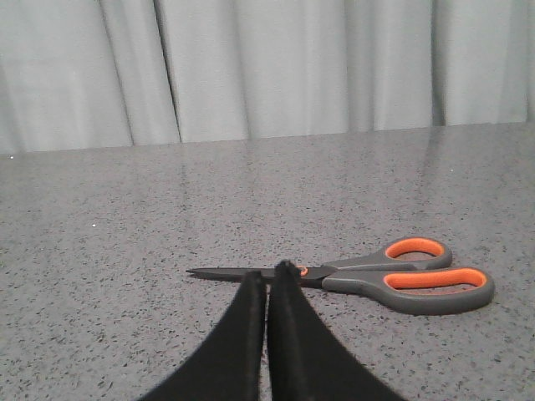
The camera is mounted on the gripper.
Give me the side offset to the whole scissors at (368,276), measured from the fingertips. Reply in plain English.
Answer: The side-to-side move that centers the gripper on the whole scissors at (368,276) is 68 millimeters right.
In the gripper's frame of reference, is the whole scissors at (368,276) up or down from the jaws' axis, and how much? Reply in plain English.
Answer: For the arm to point straight at the whole scissors at (368,276), its up/down shift in the gripper frame is 80 millimeters down.
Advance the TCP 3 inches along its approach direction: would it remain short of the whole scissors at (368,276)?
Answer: yes
